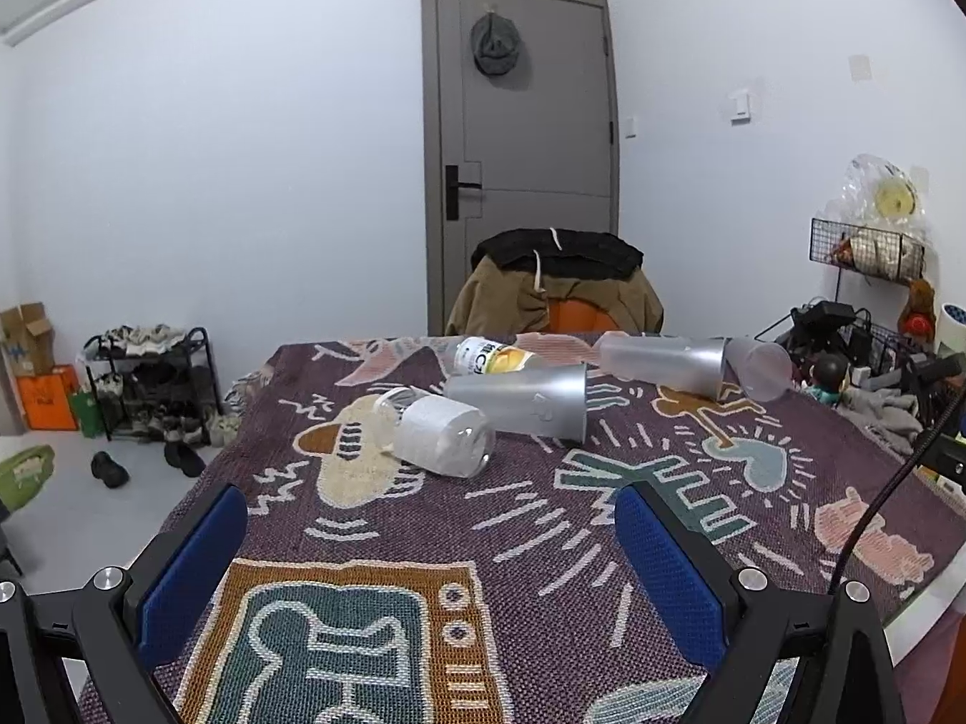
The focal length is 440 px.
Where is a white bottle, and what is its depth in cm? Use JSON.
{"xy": [437, 434], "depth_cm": 37.7}
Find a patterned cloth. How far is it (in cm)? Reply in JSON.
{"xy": [397, 625], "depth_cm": 24.0}
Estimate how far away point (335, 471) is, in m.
0.406
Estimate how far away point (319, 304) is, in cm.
188.2
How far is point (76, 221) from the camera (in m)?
1.596
